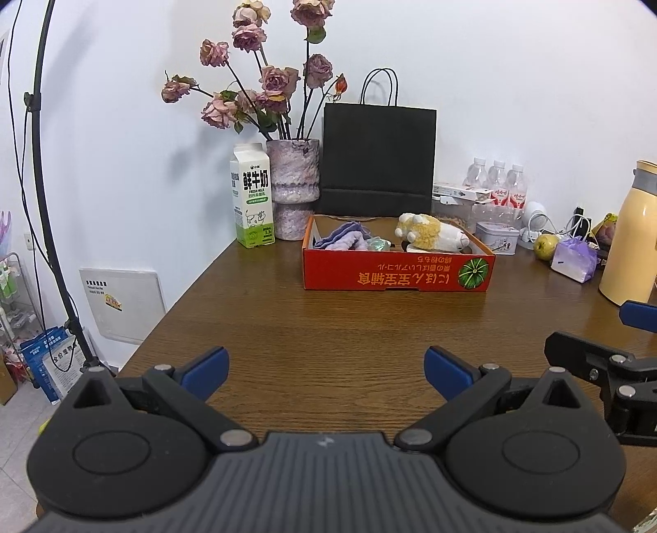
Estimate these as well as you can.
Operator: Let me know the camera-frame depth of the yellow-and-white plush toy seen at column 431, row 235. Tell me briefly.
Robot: Approximately 0.498 m.
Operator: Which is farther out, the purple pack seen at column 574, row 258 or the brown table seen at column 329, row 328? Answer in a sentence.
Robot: The purple pack sits farther back.
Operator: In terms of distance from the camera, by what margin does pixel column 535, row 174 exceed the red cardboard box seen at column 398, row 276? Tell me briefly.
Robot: Just about 0.227 m.
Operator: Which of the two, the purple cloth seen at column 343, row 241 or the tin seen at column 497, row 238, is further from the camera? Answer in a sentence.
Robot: The tin, it's more distant.
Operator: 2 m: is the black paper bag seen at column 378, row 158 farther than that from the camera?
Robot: nope
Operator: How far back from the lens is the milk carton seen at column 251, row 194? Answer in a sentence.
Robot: It's 0.644 m away.
